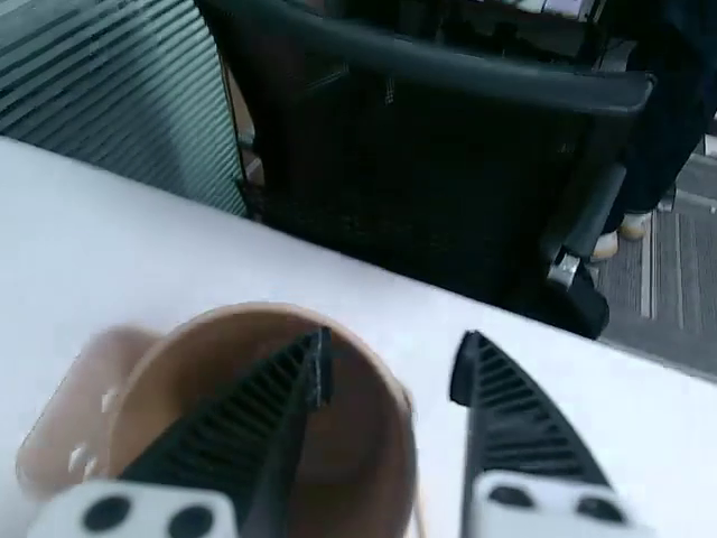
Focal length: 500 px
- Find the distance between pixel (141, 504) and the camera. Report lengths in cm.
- About 7.2 centimeters.
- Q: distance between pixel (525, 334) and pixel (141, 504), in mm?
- Around 376 millimeters.
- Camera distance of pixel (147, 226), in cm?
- 46.8 centimeters from the camera.
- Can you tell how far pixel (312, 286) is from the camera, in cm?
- About 43.5 centimeters.
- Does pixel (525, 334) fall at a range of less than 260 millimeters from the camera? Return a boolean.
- False
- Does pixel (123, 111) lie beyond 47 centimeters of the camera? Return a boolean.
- True
